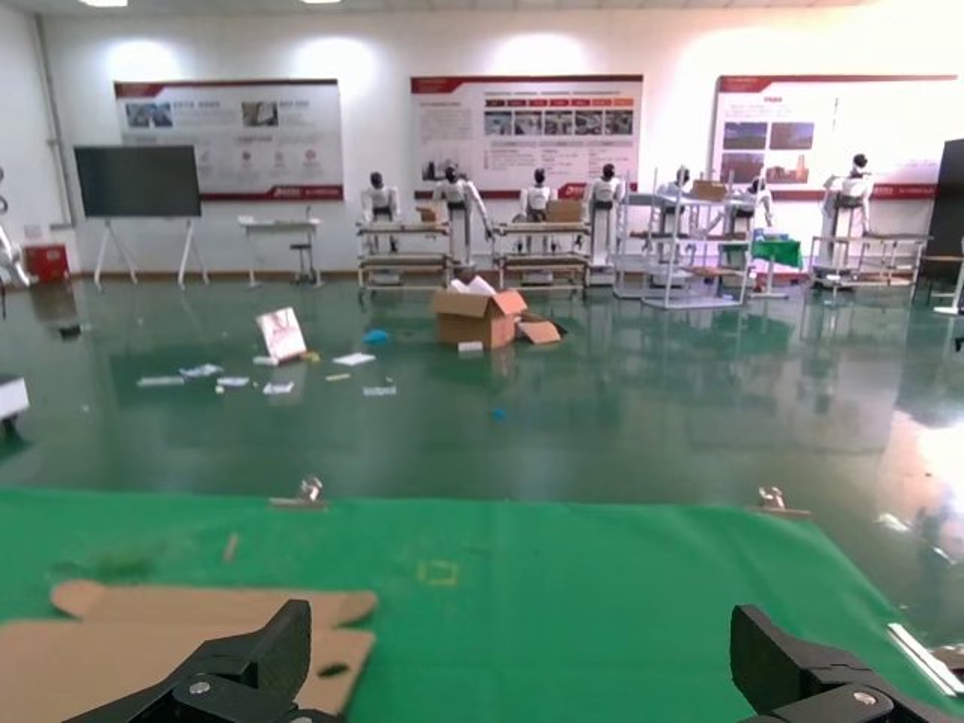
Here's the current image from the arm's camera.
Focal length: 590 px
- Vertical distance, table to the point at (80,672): 0.026 meters
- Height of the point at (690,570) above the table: 0.000 meters
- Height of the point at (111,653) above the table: 0.018 meters
